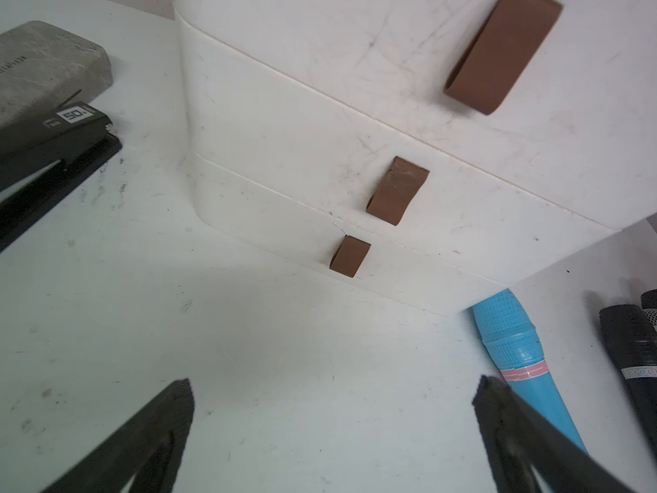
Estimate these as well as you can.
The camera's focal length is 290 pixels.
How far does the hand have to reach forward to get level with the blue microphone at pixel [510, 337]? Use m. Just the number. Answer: 0.119
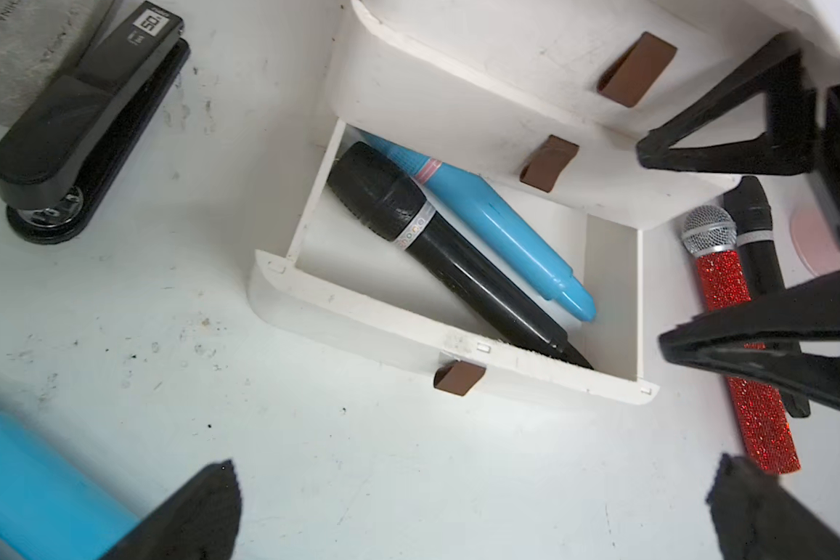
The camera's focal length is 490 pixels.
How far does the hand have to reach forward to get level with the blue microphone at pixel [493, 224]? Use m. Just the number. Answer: 0.255
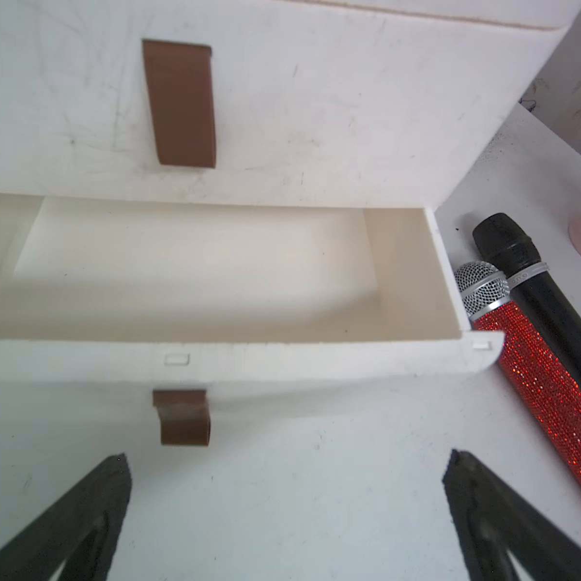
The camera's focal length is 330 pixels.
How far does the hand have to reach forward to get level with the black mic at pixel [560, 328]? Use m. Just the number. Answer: 0.186
